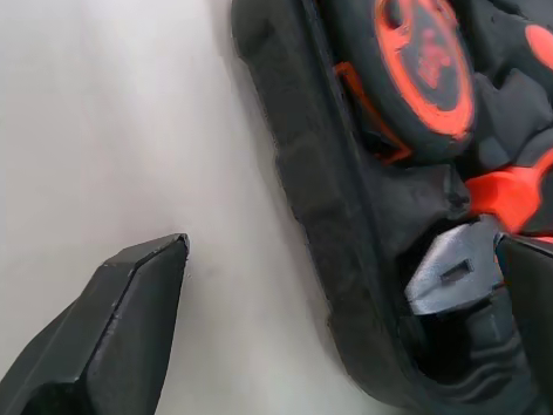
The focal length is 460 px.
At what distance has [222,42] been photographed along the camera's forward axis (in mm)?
124

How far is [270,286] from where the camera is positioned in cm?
11.5

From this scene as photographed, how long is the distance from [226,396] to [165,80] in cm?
7.4

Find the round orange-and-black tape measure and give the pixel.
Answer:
(423, 55)

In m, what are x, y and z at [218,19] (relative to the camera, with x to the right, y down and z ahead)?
(-0.015, -0.049, 0.125)

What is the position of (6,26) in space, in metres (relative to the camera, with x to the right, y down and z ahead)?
(-0.054, -0.037, 0.098)

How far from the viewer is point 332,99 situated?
10.3 centimetres

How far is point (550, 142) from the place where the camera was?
5.95 inches

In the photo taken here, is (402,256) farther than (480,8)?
No

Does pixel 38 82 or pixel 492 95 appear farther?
pixel 492 95

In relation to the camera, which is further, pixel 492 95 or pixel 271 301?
pixel 492 95

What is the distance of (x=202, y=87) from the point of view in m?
0.117

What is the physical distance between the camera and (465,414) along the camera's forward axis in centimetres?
10.7

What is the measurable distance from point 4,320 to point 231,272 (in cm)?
4.6

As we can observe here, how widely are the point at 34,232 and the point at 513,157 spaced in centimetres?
13.1

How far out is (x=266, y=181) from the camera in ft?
0.399

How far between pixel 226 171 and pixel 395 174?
0.041 meters

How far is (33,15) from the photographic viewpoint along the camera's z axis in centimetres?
10.1
